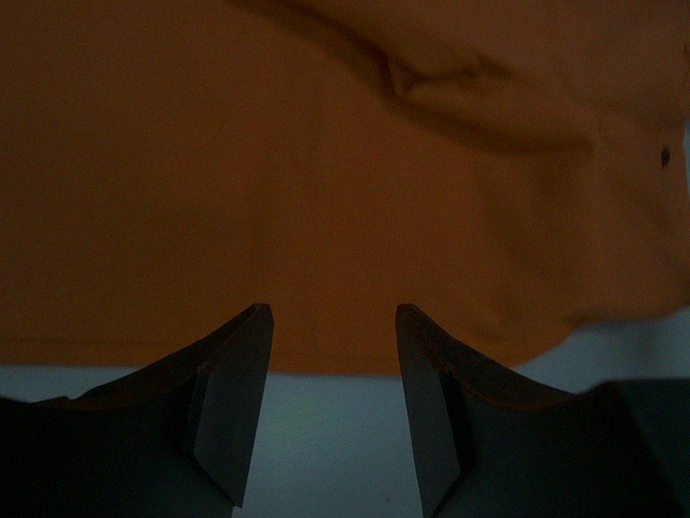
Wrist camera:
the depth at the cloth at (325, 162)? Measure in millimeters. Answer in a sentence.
The cloth at (325, 162) lies at roughly 255 mm from the camera.
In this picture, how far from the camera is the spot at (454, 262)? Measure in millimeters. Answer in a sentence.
Looking through the camera, the spot at (454, 262) is about 296 mm away.
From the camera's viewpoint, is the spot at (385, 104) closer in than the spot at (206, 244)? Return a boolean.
false
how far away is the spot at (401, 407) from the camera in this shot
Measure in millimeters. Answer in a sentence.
The picture puts the spot at (401, 407) at a depth of 274 mm.
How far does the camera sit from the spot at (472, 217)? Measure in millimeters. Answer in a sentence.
The distance from the camera to the spot at (472, 217) is 307 mm.
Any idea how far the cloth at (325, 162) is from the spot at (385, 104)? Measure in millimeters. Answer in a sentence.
The estimated distance from the spot at (385, 104) to the cloth at (325, 162) is 65 mm.
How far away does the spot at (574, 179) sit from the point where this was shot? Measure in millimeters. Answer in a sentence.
Judging by eye, the spot at (574, 179) is 312 mm from the camera.
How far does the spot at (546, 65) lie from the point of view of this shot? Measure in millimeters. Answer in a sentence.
The distance from the camera to the spot at (546, 65) is 352 mm.
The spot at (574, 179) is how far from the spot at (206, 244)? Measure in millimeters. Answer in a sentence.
The segment joining the spot at (206, 244) and the spot at (574, 179) has a length of 265 mm.
